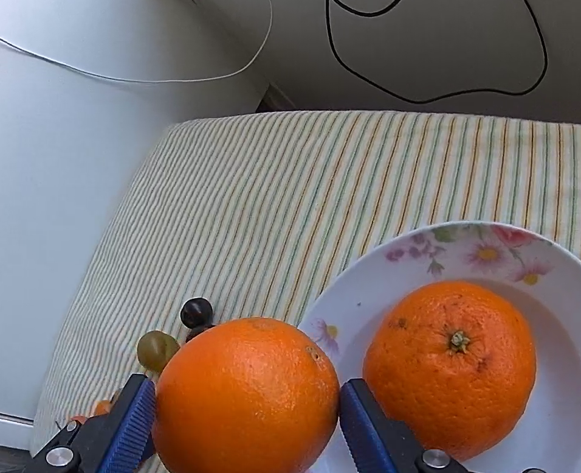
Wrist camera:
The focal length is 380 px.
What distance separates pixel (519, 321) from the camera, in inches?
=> About 4.7 inches
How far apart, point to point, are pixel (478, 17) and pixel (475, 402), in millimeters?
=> About 380 millimeters
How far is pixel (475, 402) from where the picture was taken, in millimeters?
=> About 106 millimeters
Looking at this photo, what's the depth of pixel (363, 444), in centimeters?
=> About 8.4 centimeters
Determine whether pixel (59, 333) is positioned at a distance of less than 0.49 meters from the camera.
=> Yes
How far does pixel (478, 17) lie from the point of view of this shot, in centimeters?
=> About 31.1 centimeters
